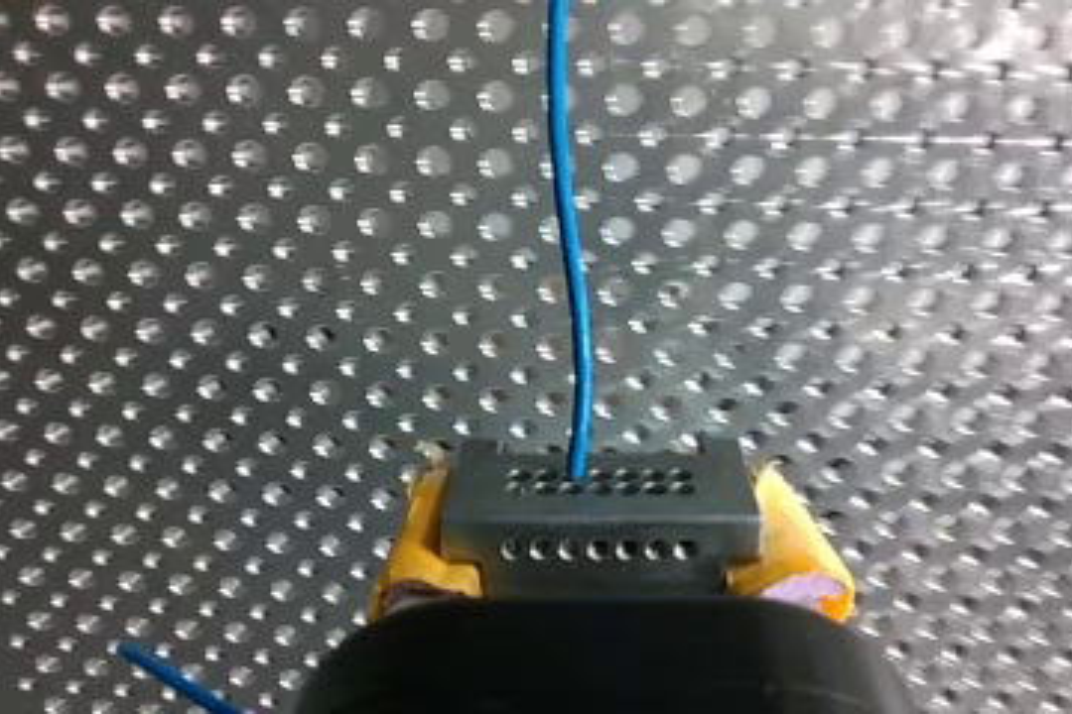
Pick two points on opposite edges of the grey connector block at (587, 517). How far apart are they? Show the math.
Real size ≈ 4.1 cm
Opposite edges: (442, 517), (757, 517)
Apparent size = 757 - 442 = 315 px
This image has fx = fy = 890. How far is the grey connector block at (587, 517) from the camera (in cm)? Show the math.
Depth = focal length * real size / apparent size = 890 * 4.1 / 315 = 11.6 cm
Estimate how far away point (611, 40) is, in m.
0.271
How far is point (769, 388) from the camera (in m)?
0.303
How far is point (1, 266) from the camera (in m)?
0.308
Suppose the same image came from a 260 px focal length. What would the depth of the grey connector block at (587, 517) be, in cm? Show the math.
Depth = focal length * real size / apparent size = 260 * 4.1 / 315 = 3.4 cm
